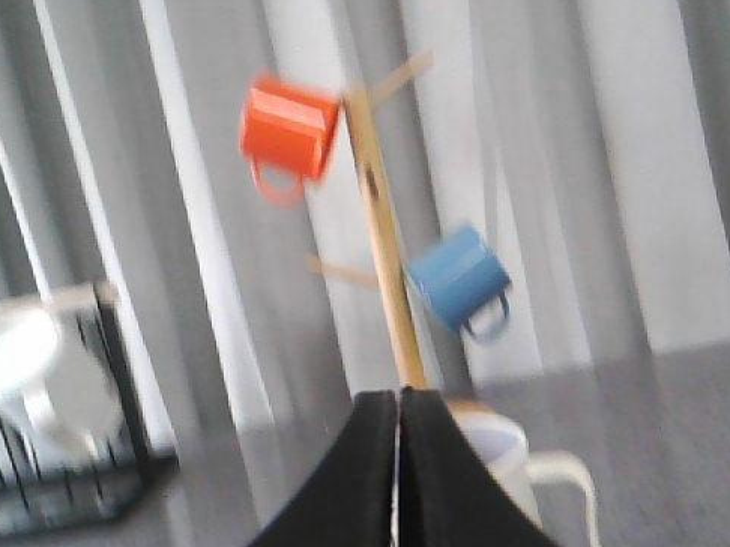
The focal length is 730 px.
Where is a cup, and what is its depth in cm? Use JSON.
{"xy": [287, 123], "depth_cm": 59.1}
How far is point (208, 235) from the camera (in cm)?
79.2
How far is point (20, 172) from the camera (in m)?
0.809
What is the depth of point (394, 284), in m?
0.615
